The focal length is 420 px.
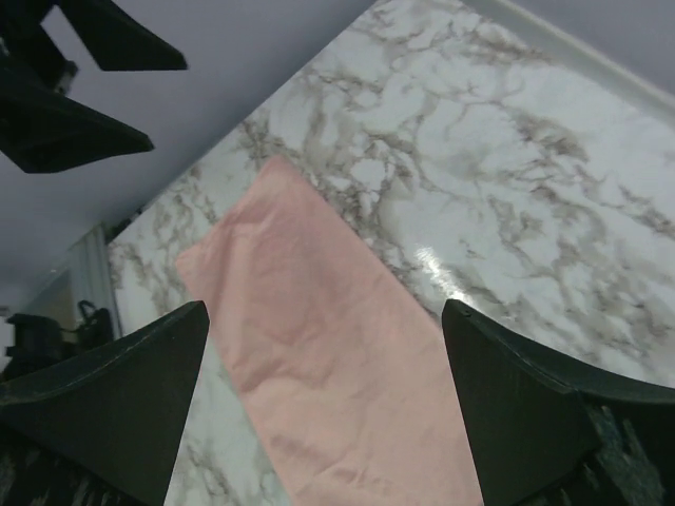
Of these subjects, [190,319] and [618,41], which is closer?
[190,319]

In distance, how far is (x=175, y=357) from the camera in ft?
0.395

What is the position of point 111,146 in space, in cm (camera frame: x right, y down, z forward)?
(-15.4, -7.3, 27.5)

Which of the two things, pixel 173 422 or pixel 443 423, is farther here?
pixel 443 423

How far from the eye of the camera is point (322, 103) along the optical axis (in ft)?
2.054

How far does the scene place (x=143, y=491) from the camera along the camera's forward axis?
0.101m

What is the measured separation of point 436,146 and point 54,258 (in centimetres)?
75.5

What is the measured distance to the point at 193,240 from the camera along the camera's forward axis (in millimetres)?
649

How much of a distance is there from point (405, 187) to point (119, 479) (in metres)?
0.455

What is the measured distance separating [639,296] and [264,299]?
0.406 m

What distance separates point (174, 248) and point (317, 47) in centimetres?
41.9

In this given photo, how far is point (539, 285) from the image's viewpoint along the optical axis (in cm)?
39.8

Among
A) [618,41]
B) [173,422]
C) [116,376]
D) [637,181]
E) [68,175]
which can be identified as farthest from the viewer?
[68,175]

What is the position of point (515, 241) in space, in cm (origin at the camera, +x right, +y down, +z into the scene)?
(17.9, -1.4, 42.3)

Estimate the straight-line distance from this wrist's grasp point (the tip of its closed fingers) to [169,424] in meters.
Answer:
0.061

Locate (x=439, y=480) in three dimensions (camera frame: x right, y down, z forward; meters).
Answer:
(0.091, 0.206, 0.377)

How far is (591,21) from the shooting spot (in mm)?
434

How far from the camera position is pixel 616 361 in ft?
1.142

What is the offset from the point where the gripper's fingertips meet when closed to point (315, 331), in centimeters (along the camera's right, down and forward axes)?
(-2.3, 7.1, 34.2)

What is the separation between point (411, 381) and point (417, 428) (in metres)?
0.045

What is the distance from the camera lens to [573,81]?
455 millimetres

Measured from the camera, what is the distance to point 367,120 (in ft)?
1.877

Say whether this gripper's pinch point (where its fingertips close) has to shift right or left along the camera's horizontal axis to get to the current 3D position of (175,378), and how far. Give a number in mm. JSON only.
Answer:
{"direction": "left", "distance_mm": 42}

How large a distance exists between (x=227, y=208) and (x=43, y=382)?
58.3 cm

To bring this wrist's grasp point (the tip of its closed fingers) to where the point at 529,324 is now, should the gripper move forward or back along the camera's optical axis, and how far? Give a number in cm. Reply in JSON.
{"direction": "forward", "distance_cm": 24.0}

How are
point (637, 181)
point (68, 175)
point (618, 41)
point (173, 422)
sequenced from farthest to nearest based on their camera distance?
point (68, 175), point (618, 41), point (637, 181), point (173, 422)

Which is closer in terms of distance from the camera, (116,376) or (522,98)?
(116,376)
